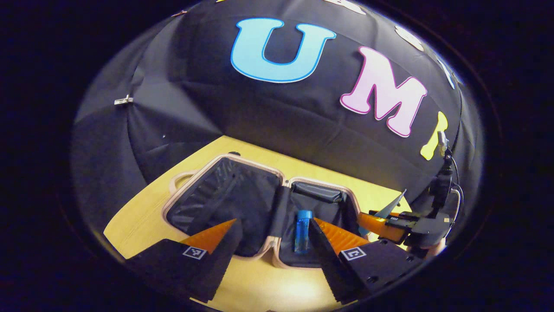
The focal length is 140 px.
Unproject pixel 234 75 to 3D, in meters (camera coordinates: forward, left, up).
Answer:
(0.381, 0.144, 0.324)

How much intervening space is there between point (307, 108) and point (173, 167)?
0.52 m

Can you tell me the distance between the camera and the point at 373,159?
1.662 ft

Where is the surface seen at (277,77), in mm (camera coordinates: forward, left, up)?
(365, -4, 287)

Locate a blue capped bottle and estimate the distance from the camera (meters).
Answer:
(303, 232), 0.281 meters

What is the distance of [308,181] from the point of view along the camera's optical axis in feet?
1.37

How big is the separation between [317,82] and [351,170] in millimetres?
463

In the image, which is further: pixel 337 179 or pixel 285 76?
pixel 337 179

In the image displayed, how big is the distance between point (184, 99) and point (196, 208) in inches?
20.33

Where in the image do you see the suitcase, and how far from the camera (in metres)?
(225, 195), 0.313 metres

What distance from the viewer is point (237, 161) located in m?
0.43

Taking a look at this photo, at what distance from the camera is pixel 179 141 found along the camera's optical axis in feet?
1.77

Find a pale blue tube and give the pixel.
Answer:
(391, 203)

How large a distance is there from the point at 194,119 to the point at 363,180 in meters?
0.89

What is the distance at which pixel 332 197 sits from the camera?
1.373 ft

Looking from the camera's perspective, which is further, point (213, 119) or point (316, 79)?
point (213, 119)

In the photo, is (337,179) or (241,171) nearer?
(241,171)

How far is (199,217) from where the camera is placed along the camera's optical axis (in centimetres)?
23.2

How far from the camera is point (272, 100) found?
435 mm

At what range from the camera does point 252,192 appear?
1.135 feet
